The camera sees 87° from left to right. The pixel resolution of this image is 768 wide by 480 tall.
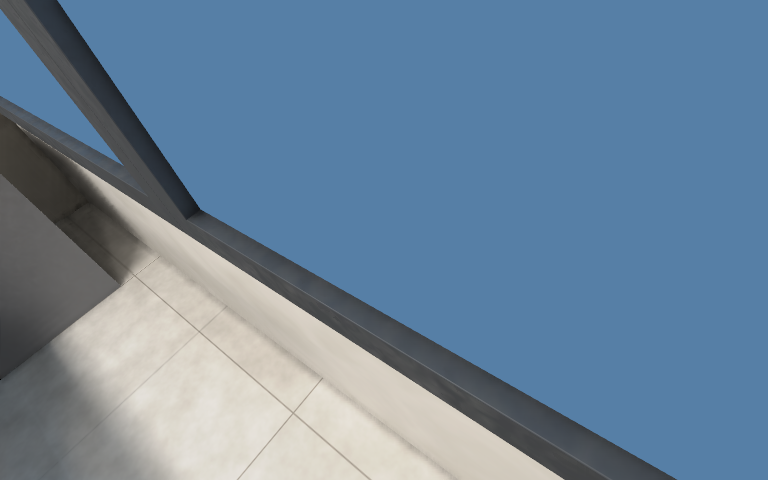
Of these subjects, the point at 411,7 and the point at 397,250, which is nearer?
the point at 411,7

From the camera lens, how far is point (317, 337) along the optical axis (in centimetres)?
142.3

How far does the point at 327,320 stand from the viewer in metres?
0.552

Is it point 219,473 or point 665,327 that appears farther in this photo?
point 219,473

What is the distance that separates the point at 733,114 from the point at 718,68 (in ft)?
0.059

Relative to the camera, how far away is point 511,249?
265 millimetres

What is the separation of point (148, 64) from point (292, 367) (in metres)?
1.792

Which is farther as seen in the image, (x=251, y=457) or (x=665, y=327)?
(x=251, y=457)

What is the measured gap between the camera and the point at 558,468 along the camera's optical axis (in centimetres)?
38.7

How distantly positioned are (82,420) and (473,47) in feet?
8.512

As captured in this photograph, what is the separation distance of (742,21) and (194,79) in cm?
40.0

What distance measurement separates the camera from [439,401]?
1.033 metres

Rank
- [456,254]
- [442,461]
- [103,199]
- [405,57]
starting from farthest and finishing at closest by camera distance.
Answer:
[103,199] > [442,461] > [456,254] > [405,57]

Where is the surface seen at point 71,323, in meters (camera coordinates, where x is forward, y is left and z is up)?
(2.488, 1.919, -0.513)

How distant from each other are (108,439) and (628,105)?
2469mm

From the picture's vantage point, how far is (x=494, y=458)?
106.6 centimetres

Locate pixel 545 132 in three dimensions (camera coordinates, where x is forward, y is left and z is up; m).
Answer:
(0.193, -0.077, 0.051)

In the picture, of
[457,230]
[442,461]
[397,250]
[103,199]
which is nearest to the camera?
[457,230]

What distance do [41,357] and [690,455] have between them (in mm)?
3068

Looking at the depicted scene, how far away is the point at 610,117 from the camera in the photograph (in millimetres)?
170

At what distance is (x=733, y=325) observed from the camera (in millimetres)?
199

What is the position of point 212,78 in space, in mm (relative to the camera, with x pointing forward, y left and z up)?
(362, 153, 144)

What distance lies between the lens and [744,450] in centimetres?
25.4
